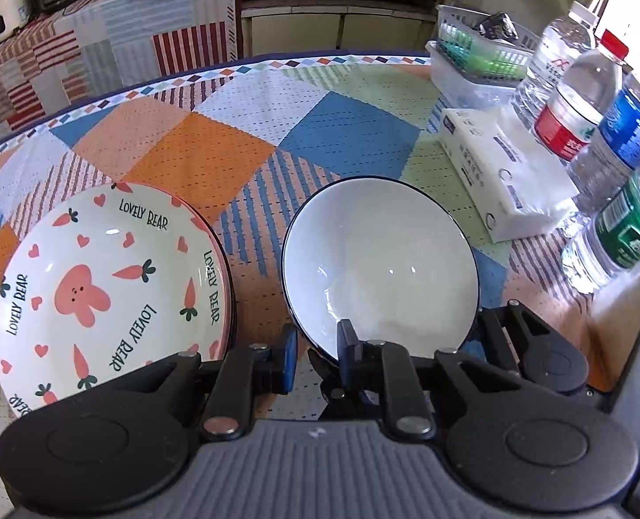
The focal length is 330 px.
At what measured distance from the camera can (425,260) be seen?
19.5 cm

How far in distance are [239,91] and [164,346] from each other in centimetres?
30.8

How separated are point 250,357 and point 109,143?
0.35 m

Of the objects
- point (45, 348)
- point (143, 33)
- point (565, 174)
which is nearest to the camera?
point (45, 348)

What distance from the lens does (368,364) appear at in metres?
0.10

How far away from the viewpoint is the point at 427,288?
191 mm

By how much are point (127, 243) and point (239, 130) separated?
0.17 m

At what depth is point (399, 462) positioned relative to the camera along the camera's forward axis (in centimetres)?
5.0

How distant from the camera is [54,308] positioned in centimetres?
18.7

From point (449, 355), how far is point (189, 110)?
14.43 inches

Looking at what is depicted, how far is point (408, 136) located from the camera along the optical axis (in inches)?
13.03

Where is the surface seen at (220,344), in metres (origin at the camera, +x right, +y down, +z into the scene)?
(-0.053, 0.046, 0.167)

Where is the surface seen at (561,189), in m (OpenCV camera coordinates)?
(0.222, -0.062, 0.236)

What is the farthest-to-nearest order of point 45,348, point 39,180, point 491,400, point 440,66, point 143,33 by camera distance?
point 143,33 → point 440,66 → point 39,180 → point 45,348 → point 491,400

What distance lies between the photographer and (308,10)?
2.886 feet

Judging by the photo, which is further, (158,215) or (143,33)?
(143,33)

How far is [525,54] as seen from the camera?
0.884 ft

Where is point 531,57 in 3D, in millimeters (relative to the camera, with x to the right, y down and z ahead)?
(249, -234, 269)

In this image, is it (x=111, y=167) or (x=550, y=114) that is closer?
(x=550, y=114)

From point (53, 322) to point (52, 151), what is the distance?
26.0 cm

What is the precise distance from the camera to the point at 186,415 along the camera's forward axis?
0.236 feet

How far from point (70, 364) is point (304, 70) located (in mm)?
416

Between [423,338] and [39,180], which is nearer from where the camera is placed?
[423,338]
